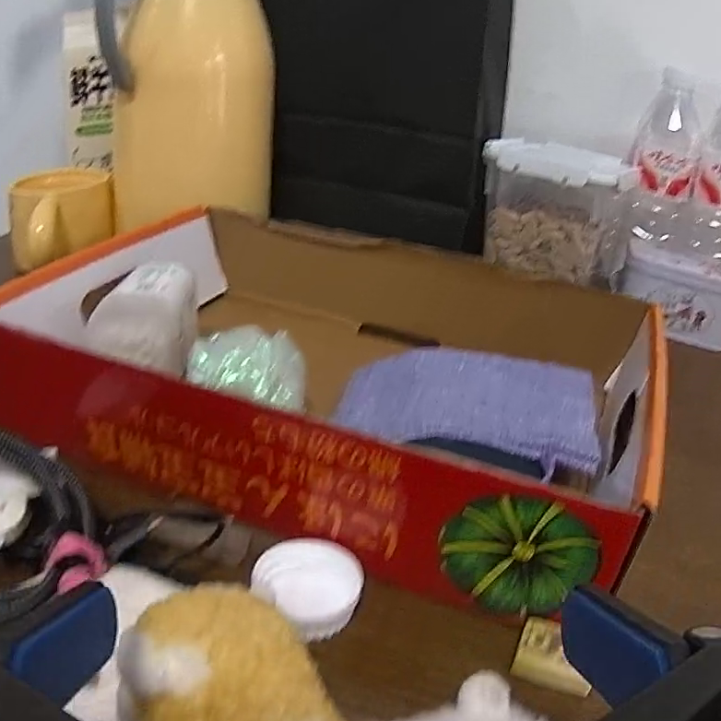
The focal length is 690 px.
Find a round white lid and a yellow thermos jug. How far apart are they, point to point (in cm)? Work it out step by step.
Round white lid: pixel (309, 578), depth ≈ 24.9 cm
Yellow thermos jug: pixel (194, 85), depth ≈ 47.3 cm
Difference in the image plane ≈ 33.4 cm
Depth difference = 47.3 - 24.9 = 22.4 cm
Distance = sqrt(difference in the image plane^2 + depth difference^2) = sqrt(33.4^2 + 22.4^2) = 40.2 cm
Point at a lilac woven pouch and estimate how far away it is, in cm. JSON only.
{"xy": [470, 398], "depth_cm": 33.5}
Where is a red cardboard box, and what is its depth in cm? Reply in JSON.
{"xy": [304, 449], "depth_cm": 25.1}
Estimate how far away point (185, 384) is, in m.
0.259
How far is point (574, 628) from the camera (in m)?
0.123
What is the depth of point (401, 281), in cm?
44.6
